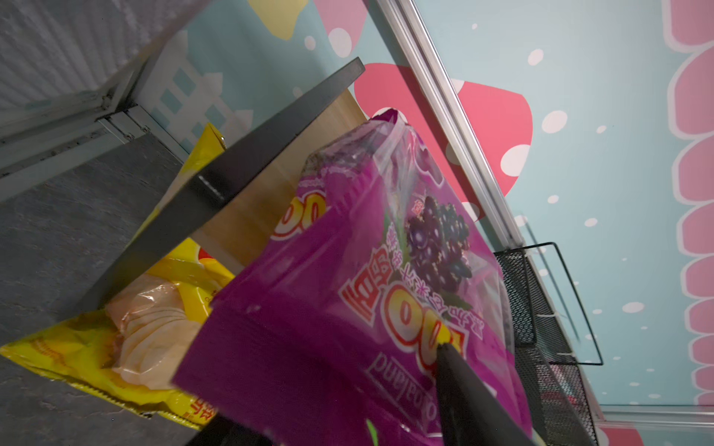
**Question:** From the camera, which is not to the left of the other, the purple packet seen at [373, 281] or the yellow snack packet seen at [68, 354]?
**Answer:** the purple packet

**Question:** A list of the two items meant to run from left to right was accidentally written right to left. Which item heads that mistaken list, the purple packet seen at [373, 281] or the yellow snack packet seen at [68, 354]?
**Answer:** the purple packet

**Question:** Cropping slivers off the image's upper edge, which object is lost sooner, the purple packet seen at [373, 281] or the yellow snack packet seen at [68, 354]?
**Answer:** the purple packet

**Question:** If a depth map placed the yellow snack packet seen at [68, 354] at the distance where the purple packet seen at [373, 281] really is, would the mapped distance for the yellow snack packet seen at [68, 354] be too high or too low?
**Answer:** too low

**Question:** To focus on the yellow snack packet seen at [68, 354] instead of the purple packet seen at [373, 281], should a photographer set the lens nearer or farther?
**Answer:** farther

